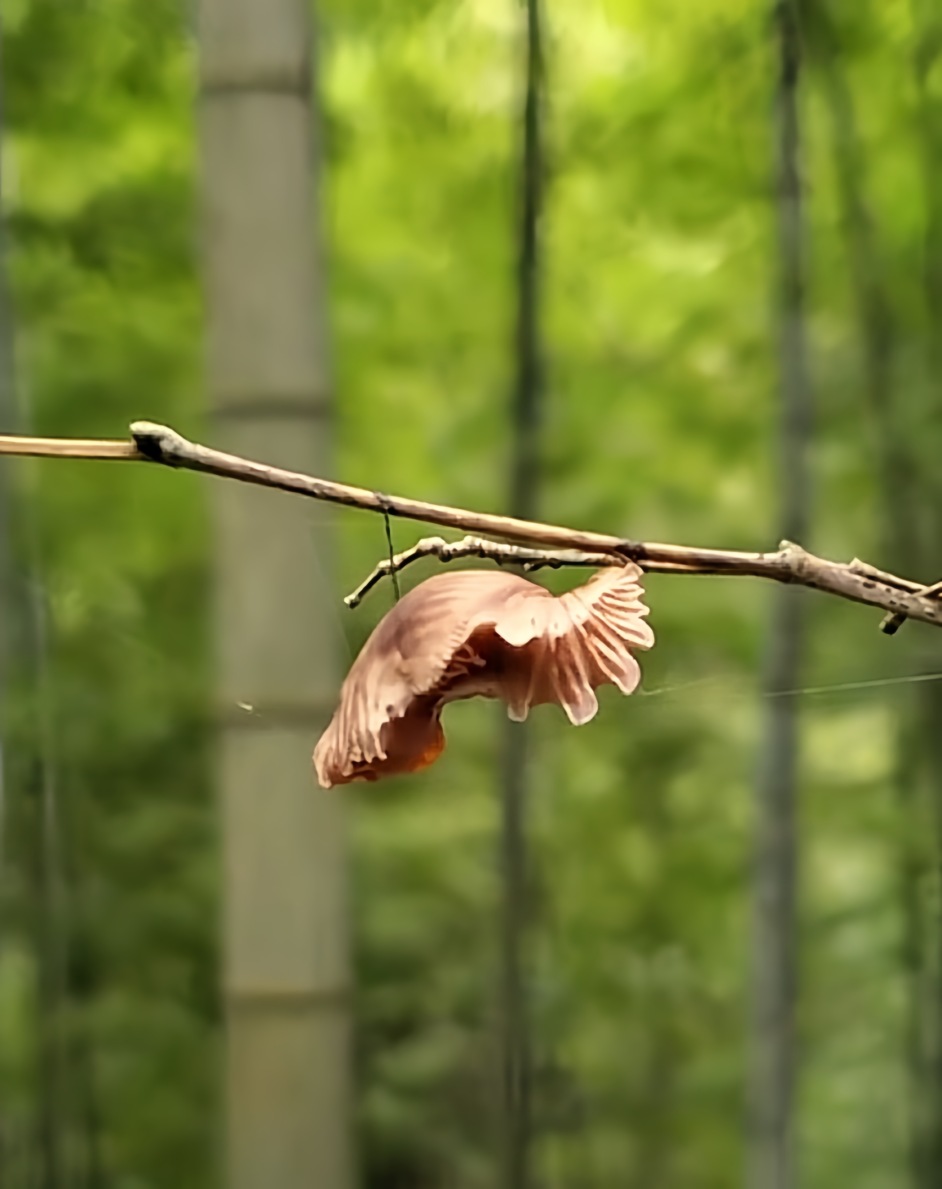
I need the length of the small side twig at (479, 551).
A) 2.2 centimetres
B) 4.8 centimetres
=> A)
